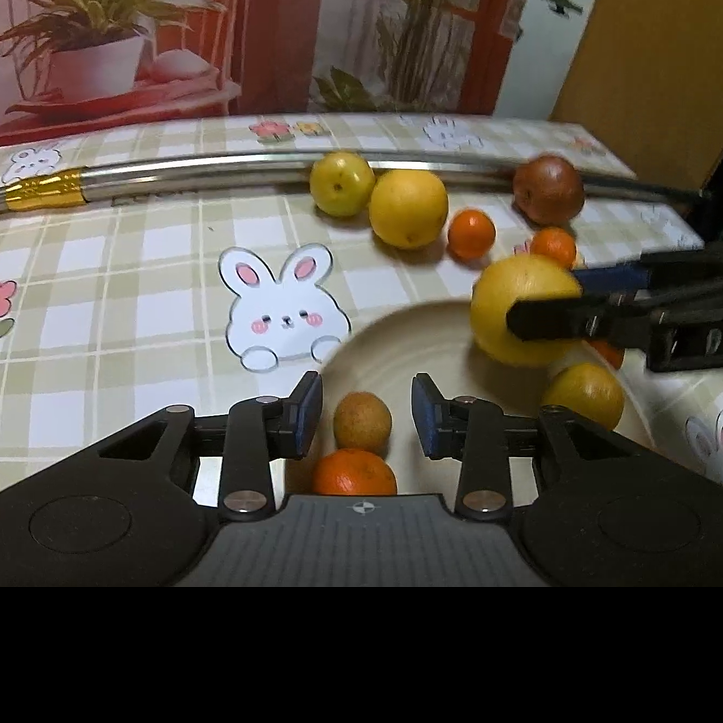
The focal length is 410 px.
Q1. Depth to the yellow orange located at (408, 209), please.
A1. roughly 25 cm

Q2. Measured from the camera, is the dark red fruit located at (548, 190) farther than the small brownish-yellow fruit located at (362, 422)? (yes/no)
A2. yes

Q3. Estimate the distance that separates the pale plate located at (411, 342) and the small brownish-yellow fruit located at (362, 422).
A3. roughly 6 cm

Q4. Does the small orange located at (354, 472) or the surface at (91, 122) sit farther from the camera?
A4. the surface at (91, 122)

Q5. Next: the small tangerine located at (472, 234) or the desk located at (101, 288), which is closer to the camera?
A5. the desk

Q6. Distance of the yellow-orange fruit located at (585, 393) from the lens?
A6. roughly 17 cm

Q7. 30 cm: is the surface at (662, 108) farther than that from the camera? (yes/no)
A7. yes

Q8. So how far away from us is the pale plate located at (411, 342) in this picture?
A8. roughly 21 cm

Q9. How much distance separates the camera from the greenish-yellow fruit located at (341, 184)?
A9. roughly 27 cm

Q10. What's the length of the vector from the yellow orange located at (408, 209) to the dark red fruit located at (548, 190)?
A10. roughly 14 cm

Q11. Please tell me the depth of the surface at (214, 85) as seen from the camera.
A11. roughly 52 cm

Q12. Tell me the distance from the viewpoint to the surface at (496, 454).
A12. roughly 8 cm

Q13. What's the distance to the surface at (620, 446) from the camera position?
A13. roughly 7 cm

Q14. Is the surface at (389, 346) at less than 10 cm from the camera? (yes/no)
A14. no

